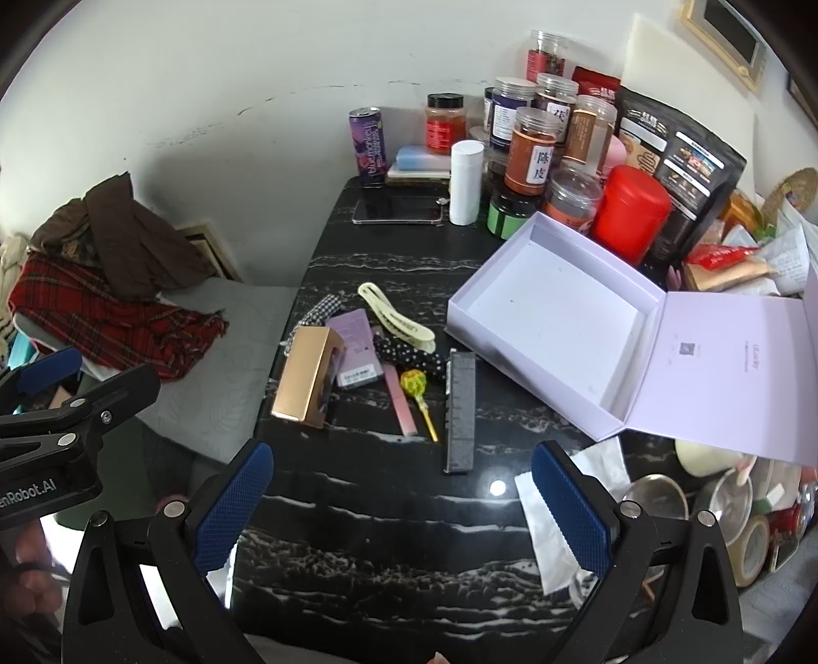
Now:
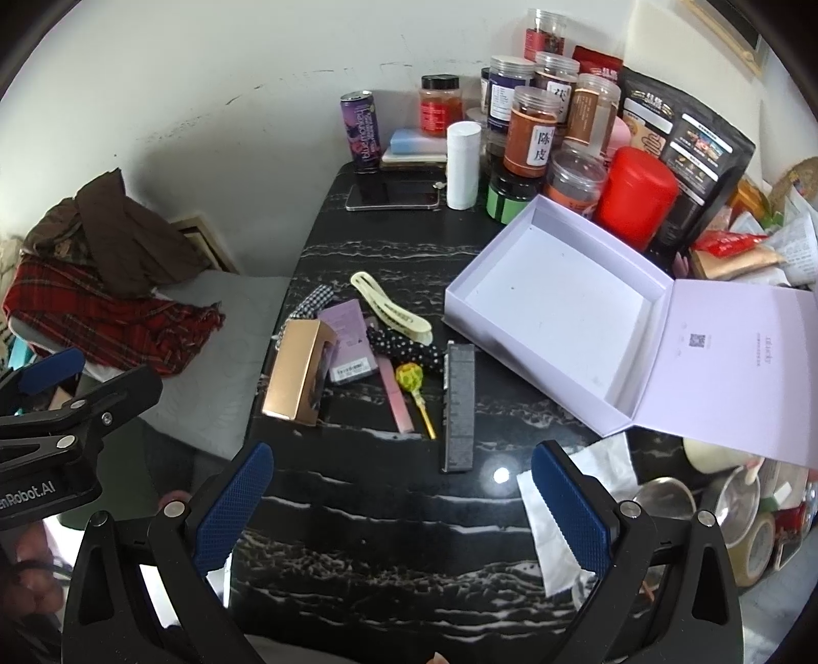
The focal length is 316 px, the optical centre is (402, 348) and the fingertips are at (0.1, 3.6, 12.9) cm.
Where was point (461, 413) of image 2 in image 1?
[462, 416]
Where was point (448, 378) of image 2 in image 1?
[450, 384]
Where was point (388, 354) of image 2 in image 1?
[393, 361]
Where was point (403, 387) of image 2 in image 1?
[407, 393]
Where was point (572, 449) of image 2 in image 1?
[568, 452]
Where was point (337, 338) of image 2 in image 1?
[344, 345]
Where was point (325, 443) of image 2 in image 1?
[331, 444]
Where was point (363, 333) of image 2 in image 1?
[369, 341]
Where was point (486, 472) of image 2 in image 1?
[486, 474]
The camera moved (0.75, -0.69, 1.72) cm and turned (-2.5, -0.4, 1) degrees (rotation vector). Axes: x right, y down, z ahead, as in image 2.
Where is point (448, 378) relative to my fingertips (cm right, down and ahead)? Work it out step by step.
In image 1: (450, 384)
Lens distortion: small
With the camera's turn undone = (450, 384) rotated by (2.5, 0.4, -1) degrees = (453, 369)
Parallax in y = 369 - 378 = -9 px, too small to triangulate
Depth by eye: about 28.2 cm
Right of the camera = (x - centre x) * depth / focal length = (448 - 402) * 28.2 / 316 = 4.1 cm
Down from the camera = (y - centre y) * depth / focal length = (378 - 348) * 28.2 / 316 = 2.7 cm
From the fingertips = (right, down, depth) - fingertips = (4.1, 2.7, 28.2) - (0.1, 3.6, 12.9) = (4.0, -0.9, 15.3) cm
If I closed now, would that point be between the fingertips? no
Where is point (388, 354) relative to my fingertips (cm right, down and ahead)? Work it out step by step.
In image 1: (393, 361)
Lens distortion: small
With the camera's turn undone = (393, 361) rotated by (2.5, 0.4, -1) degrees = (395, 347)
Parallax in x = 395 - 388 = 7 px, too small to triangulate
Depth by eye: about 31.6 cm
Right of the camera = (x - centre x) * depth / focal length = (388 - 402) * 31.6 / 316 = -1.4 cm
Down from the camera = (y - centre y) * depth / focal length = (354 - 348) * 31.6 / 316 = 0.6 cm
From the fingertips = (right, down, depth) - fingertips = (-1.4, 0.6, 31.6) - (0.1, 3.6, 12.9) = (-1.5, -3.0, 18.7) cm
If I closed now, would that point be between the fingertips? no
